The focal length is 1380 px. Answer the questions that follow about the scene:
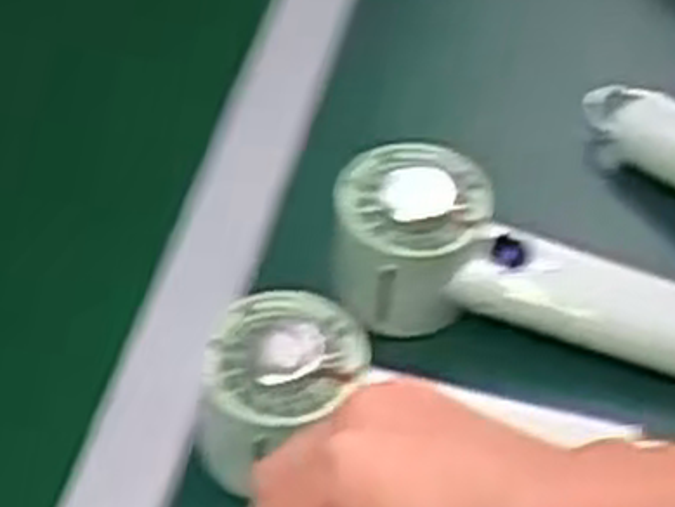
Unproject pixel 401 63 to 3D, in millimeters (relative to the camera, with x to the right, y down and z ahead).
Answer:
(38, -111, 808)

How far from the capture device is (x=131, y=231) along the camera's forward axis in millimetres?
1918

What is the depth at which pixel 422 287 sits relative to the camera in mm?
596

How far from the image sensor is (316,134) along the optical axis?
0.811 meters

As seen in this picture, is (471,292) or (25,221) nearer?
(471,292)

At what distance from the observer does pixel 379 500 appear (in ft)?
1.392

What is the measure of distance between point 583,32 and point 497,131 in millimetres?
78

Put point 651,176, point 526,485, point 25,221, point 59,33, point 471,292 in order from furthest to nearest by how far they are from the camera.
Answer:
point 25,221, point 59,33, point 651,176, point 471,292, point 526,485

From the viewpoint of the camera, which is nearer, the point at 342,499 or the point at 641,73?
the point at 342,499

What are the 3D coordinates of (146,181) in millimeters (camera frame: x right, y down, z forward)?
(-255, -96, 1862)

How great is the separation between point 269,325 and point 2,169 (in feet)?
4.185

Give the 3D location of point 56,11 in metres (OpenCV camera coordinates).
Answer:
(-0.316, -0.273, 1.578)

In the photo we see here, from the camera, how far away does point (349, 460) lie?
426 mm

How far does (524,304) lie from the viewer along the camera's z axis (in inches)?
23.47

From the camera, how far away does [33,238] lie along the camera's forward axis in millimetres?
1856

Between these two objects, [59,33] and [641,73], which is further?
[59,33]

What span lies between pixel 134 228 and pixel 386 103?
116.0 cm

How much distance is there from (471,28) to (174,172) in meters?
1.095

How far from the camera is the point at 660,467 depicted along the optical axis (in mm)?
444

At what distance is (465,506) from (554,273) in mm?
199

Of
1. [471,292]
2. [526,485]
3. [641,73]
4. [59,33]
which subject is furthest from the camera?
[59,33]

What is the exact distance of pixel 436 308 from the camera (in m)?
0.606

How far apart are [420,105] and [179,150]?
1065mm
